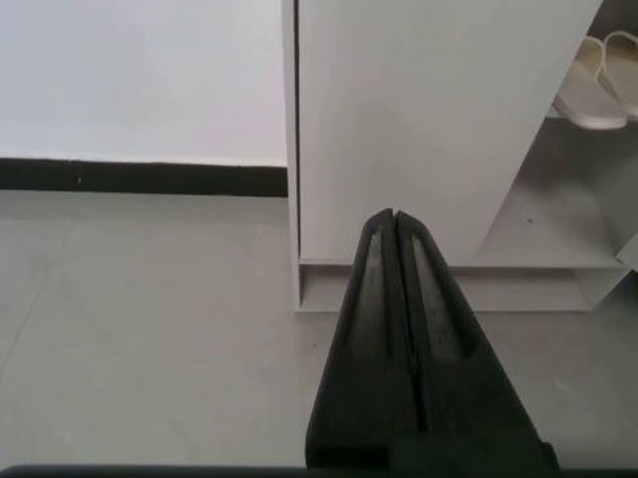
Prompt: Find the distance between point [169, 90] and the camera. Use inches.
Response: The camera sees point [169, 90] at a depth of 29.7 in.

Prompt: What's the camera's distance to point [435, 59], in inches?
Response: The range from the camera to point [435, 59] is 16.2 in.

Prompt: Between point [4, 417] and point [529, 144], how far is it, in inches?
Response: A string stretched from point [529, 144] to point [4, 417] would measure 32.5 in.

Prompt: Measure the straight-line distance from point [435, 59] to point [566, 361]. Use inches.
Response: Straight-line distance, point [435, 59] to point [566, 361]: 24.5 in.

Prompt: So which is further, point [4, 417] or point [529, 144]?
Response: Of point [4, 417] and point [529, 144], the more distant from the viewpoint is point [4, 417].

